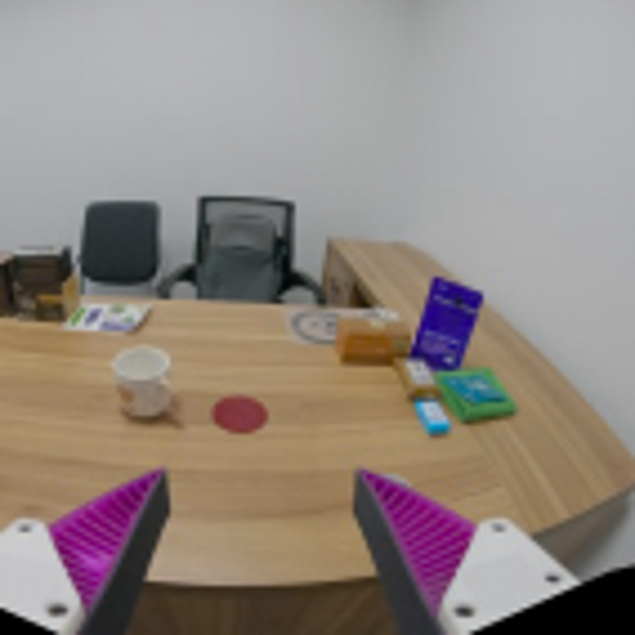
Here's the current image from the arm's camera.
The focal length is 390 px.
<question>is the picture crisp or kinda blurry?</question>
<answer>kinda blurry</answer>
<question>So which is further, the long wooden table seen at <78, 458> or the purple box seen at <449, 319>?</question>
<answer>the purple box</answer>
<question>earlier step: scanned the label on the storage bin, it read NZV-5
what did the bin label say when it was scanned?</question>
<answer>it said NZV-5</answer>
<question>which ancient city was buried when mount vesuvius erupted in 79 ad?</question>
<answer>pompeii</answer>
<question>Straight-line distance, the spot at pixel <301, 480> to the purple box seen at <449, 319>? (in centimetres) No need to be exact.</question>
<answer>~48 cm</answer>
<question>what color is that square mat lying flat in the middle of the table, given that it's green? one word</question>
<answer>red</answer>
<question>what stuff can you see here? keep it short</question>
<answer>mug, red circle, small packages, table, two chairs, gripper</answer>
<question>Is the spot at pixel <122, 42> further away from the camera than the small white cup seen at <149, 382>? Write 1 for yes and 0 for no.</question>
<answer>1</answer>
